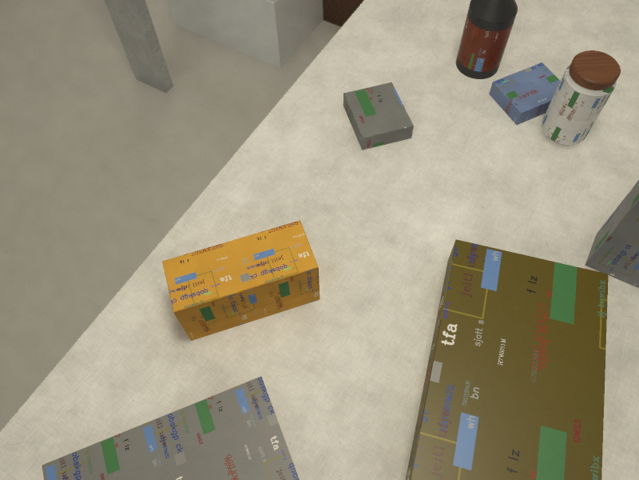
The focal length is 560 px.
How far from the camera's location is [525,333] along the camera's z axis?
1.977 ft

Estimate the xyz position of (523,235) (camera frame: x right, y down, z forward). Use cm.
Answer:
(26.2, -0.6, 72.6)

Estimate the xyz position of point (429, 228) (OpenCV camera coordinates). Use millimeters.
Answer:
(143, -15, 734)

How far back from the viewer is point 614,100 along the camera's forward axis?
0.840m

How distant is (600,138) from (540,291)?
30.9 cm

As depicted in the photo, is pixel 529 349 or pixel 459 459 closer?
pixel 459 459

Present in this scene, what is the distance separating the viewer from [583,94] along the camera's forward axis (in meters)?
0.713

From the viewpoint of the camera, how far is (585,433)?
55.0 cm

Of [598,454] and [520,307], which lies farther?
[520,307]

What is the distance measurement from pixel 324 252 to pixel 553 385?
303 mm

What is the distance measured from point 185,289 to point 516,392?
0.358 meters

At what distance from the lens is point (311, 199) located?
0.760 meters

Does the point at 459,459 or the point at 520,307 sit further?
the point at 520,307

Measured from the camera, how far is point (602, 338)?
598 mm

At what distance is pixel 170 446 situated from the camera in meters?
0.586

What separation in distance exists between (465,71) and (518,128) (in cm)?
12.7

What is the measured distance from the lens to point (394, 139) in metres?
0.801

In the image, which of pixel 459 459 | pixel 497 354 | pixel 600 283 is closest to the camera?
pixel 459 459

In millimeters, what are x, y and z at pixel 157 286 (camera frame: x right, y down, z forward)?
(-200, 58, 699)

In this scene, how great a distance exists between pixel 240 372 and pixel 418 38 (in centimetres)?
60.5

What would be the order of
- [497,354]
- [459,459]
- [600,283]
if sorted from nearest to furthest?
[459,459]
[497,354]
[600,283]

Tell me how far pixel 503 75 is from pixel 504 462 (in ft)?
1.906

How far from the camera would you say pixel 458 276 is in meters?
0.638
